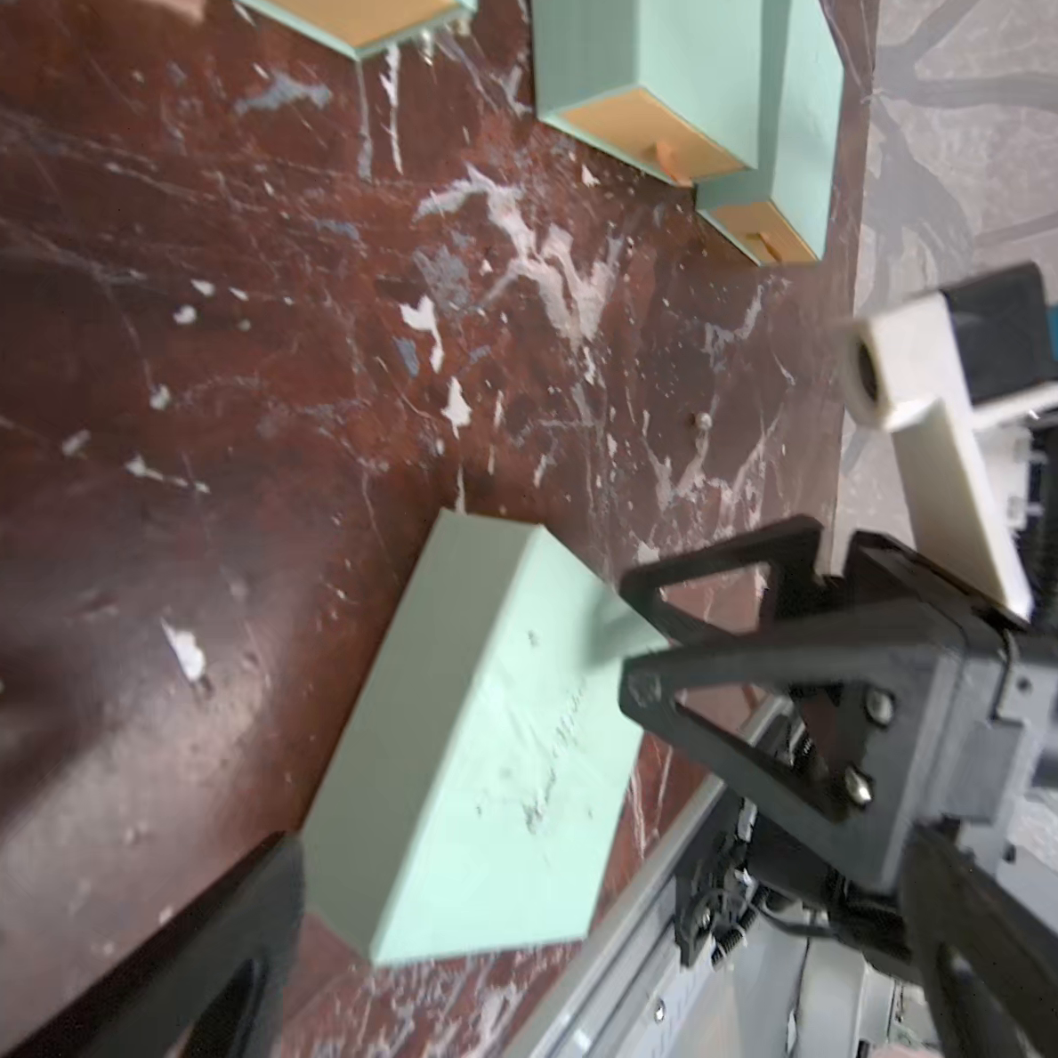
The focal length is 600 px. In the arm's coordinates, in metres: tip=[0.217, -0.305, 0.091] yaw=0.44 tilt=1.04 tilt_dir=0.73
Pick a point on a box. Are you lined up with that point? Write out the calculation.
Box: pixel (647, 62)
Where the gripper would land if lowered vertically: (299, 718)
Error right in the image ≈ 0.090 m
Error up in the image ≈ 0.147 m
Image right, in the arm's axes = (cos(yaw), sin(yaw)) = (cos(0.44), sin(0.44)) = (0.905, 0.426)
Image up, in the arm's axes = (-sin(yaw), cos(yaw)) = (-0.426, 0.905)
Move = error right × image right + error up × image up = 0.090 × (0.905, 0.426) + 0.147 × (-0.426, 0.905) = (0.019, 0.171) m
New position = tip + move = (0.217, -0.305) + (0.019, 0.171) = (0.236, -0.134) m
Distance to move = √(0.019² + 0.171²) = 0.172 m
Lined up (within 0.02 m)? 0.172 ≥ 0.02, so no
